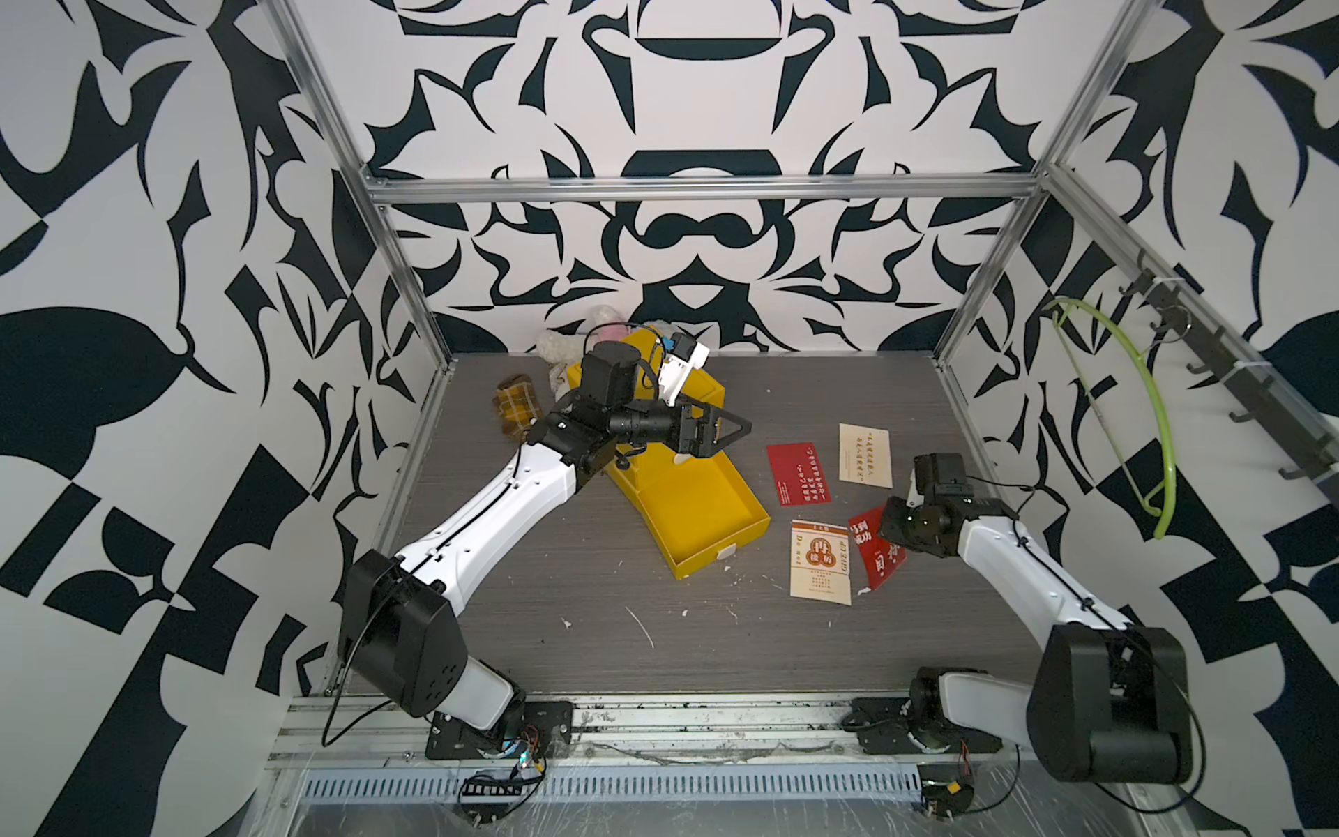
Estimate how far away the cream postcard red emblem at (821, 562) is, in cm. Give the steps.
True span ≈ 13.9 cm
Edge pixels: (821, 523), (821, 602)
Span in the image = 602 - 523 = 79 px
Focal length ≈ 530 px
Depth = focal length × true span / span in the image = 530 × 13.9 / 79 = 93.3 cm
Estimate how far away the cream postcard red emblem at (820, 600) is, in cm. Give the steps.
True span ≈ 10.4 cm
Edge pixels: (789, 595), (852, 606)
Span in the image = √((852 - 789)² + (606 - 595)²) = 64 px
Depth = focal length × true span / span in the image = 530 × 10.4 / 64 = 86.1 cm
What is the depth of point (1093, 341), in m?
0.842
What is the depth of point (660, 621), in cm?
85.8
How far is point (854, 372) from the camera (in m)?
1.253
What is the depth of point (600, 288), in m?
1.134
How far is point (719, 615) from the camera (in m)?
0.864
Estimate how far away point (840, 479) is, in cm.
102.4
